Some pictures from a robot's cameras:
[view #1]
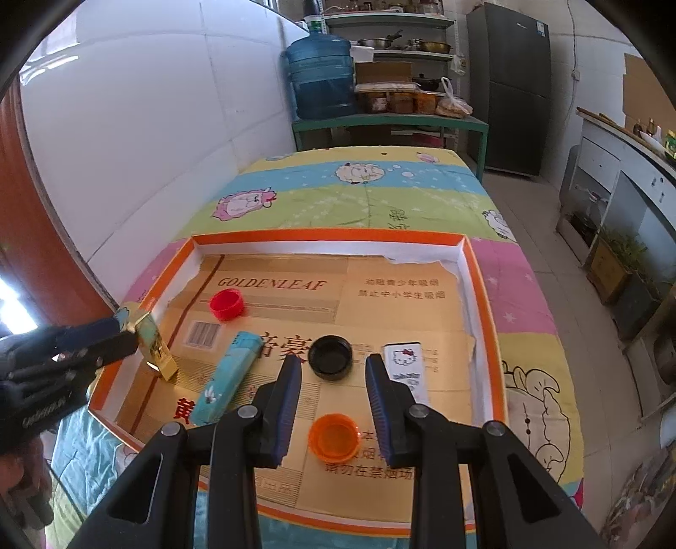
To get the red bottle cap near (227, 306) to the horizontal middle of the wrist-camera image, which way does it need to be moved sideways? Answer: right
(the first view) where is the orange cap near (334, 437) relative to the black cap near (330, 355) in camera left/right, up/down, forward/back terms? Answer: 3 mm to the right / 45 mm down / 33 mm back
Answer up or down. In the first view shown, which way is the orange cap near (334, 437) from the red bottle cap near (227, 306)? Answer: down
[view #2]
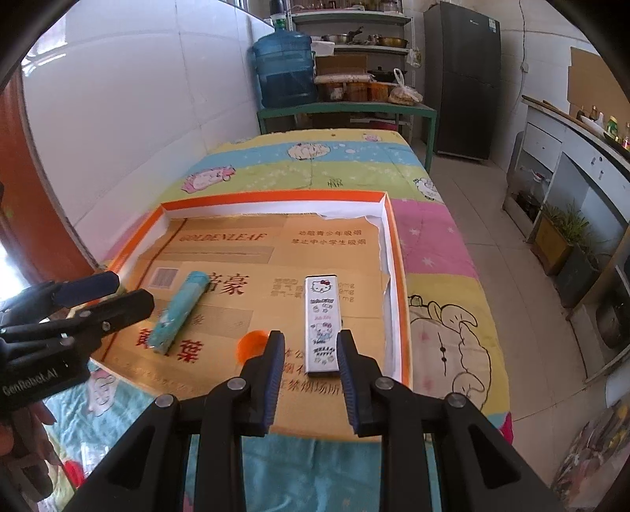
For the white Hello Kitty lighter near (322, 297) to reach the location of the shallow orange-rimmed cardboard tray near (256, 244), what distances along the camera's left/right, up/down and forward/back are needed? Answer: 65 mm to the left / 49 mm up / 67 mm forward
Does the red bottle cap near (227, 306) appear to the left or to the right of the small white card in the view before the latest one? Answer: left
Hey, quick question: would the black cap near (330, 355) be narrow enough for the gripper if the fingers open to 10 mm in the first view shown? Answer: no
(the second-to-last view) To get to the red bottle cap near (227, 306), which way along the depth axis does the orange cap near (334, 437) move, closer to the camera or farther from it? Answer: farther
